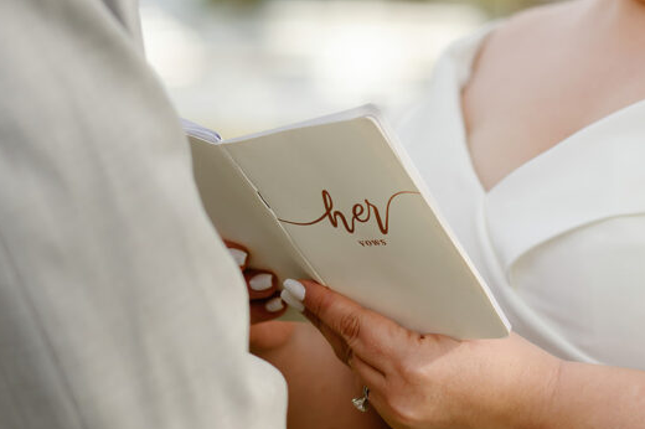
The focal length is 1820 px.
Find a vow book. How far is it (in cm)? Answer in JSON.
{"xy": [344, 221], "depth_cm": 81.9}
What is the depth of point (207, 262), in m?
0.678
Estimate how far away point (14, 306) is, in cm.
64.5
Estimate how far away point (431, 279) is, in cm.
80.7
